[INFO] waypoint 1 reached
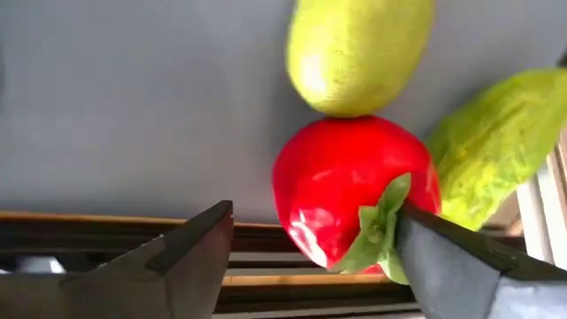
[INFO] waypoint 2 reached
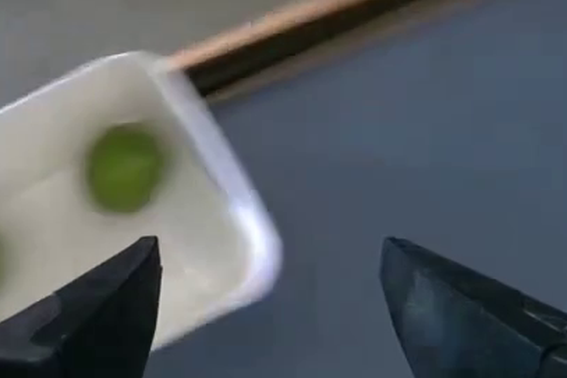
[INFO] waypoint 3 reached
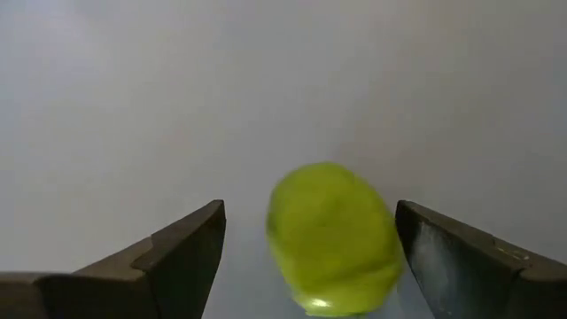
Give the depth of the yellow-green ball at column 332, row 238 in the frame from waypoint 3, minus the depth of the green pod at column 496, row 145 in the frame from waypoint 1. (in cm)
-3.4

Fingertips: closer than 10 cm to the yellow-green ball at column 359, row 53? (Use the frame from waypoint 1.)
yes

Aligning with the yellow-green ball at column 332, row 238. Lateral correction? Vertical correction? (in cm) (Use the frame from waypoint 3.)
right 0.6, down 0.2

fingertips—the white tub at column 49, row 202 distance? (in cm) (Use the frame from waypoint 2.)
21.5

